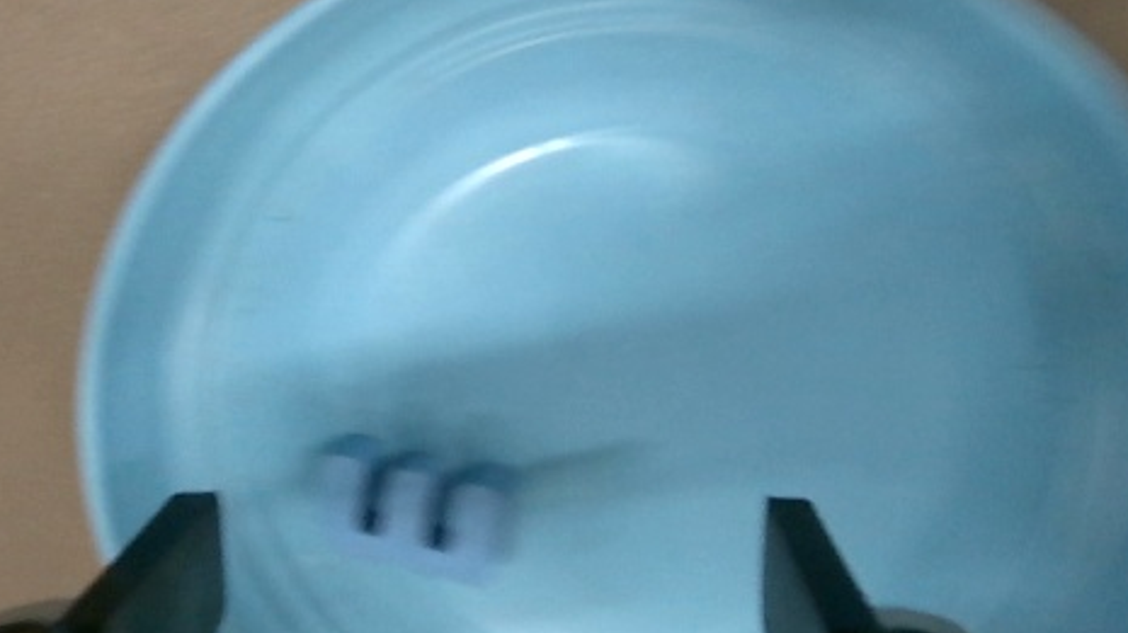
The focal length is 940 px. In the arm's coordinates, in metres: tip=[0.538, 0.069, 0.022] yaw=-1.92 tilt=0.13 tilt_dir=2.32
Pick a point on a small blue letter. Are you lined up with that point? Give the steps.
Small blue letter: pixel (413, 498)
Going straight down, the gripper lands at: (502, 501)
Offset right in the picture ~ -0.017 m
Offset up in the picture ~ 0.000 m
Picture right, in the arm's axes = (cos(yaw), sin(yaw)) = (cos(-1.92), sin(-1.92)) = (-0.342, -0.940)
Picture up, in the arm's axes = (-sin(yaw), cos(yaw)) = (0.940, -0.342)
Move = offset right * picture right + offset up * picture up = -0.017 * (-0.342, -0.940) + 0.000 * (0.940, -0.342) = (0.006, 0.016) m
Goal = tip + move = (0.538, 0.069) + (0.006, 0.016) = (0.544, 0.085) m
Distance to move = sqrt(0.006**2 + 0.016**2) = 0.017 m
Lined up (within 0.02 m)? 0.017 < 0.02, so yes
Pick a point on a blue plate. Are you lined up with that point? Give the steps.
Blue plate: pixel (932, 214)
Going straight down, the gripper lands at: (502, 501)
Offset right in the picture ~ 0.080 m
Offset up in the picture ~ 0.056 m
Picture right, in the arm's axes = (cos(yaw), sin(yaw)) = (cos(-1.92), sin(-1.92)) = (-0.342, -0.940)
Picture up, in the arm's axes = (-sin(yaw), cos(yaw)) = (0.940, -0.342)
Move = offset right * picture right + offset up * picture up = 0.080 * (-0.342, -0.940) + 0.056 * (0.940, -0.342) = (0.025, -0.094) m
Goal = tip + move = (0.538, 0.069) + (0.025, -0.094) = (0.563, -0.025) m
Distance to move = sqrt(0.025**2 + (-0.094)**2) = 0.097 m
Lined up (within 0.02 m)? 0.097 >= 0.02, so no
